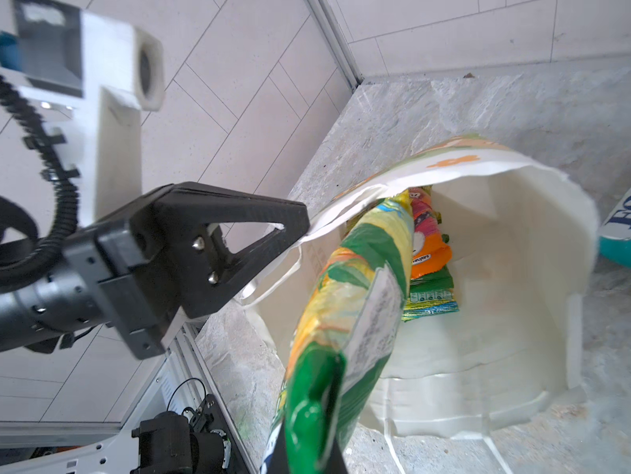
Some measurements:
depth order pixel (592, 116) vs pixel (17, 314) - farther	pixel (592, 116)
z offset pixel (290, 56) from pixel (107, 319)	488 millimeters
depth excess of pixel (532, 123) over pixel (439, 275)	100 millimeters
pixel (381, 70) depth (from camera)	641 millimeters
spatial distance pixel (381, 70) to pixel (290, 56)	211 millimeters
